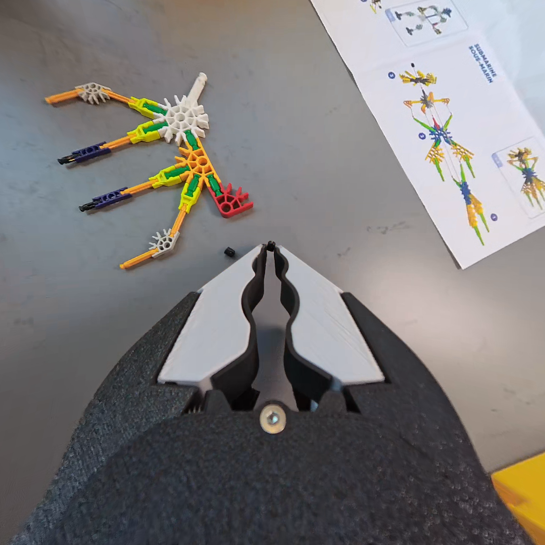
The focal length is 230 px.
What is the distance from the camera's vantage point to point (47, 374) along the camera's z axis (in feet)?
0.440

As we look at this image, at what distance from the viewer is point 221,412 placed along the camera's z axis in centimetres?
5.6

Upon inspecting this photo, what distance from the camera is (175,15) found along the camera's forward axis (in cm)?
18.6

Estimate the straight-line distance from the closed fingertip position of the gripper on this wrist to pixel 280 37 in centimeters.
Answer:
19.1

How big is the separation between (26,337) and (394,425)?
19.3cm

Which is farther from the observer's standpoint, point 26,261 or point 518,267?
point 518,267

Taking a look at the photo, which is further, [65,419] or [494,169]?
[494,169]

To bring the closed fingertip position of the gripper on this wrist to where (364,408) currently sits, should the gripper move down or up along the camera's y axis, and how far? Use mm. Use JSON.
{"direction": "down", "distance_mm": 49}

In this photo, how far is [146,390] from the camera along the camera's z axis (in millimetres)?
61

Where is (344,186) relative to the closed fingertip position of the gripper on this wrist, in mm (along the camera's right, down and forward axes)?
(56, -53, 26)

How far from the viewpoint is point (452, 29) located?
21.9cm

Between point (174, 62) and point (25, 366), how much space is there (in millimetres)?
234

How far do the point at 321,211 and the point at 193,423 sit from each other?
0.512 feet

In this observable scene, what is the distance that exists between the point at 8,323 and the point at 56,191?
0.087 metres

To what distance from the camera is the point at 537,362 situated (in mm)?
173

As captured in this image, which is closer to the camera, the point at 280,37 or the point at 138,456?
the point at 138,456

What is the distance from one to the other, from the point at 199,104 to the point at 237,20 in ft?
0.290

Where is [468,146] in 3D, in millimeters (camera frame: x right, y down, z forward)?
(172, -110, 200)

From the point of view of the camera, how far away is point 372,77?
7.86 inches

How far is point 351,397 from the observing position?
0.198 feet

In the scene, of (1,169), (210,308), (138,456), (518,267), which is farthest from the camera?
(518,267)

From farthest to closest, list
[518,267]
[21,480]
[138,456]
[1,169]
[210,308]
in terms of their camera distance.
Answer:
1. [518,267]
2. [1,169]
3. [21,480]
4. [210,308]
5. [138,456]

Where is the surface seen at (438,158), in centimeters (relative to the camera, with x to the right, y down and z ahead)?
(14.1, -9.7, 19.4)

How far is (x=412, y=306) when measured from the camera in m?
0.169

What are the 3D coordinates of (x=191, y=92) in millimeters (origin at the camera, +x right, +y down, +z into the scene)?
(-60, -134, 170)

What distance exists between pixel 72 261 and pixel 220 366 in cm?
14.2

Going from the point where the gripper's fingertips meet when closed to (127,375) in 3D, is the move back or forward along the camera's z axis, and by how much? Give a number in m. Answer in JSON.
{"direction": "back", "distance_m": 0.088}
